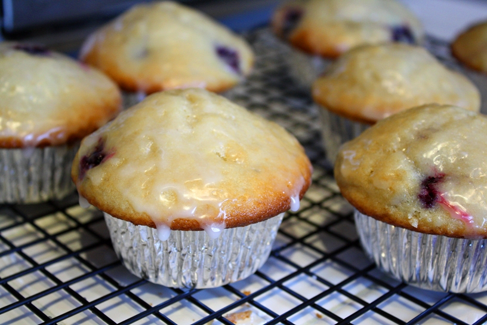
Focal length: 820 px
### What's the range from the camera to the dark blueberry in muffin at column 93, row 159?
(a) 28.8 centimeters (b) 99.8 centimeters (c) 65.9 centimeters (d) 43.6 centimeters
(a)

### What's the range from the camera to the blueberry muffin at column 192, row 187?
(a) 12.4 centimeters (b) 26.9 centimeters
(b)

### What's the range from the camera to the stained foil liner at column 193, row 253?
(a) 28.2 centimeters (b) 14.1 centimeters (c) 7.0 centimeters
(a)

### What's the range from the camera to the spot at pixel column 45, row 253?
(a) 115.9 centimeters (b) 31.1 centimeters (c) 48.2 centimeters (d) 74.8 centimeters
(b)

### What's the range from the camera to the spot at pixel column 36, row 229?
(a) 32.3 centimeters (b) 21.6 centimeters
(a)

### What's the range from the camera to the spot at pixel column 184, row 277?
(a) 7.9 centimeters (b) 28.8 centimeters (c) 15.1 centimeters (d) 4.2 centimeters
(b)

